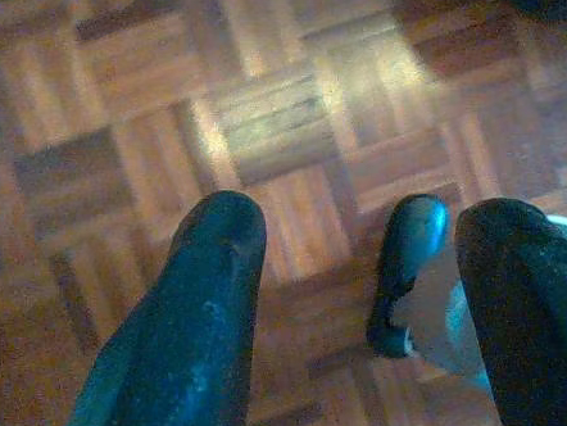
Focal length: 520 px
Depth reading at the point at (411, 103)?
640 mm.
Say the depth of the point at (291, 363).
Depth: 671 mm.
Which is the more distant of the point at (172, 176) and the point at (216, 307)?
That would be the point at (172, 176).
Say whether the point at (431, 143) is located less than 400 mm from the camera that shot this.
No.
What's the distance to the point at (398, 136) from the camera position?
The depth is 644 mm.
What's the camera depth reading for the point at (376, 112)?
Its depth is about 645 mm.
How distant is the point at (376, 112) from the point at (431, 143)?
About 80 mm, straight-line.
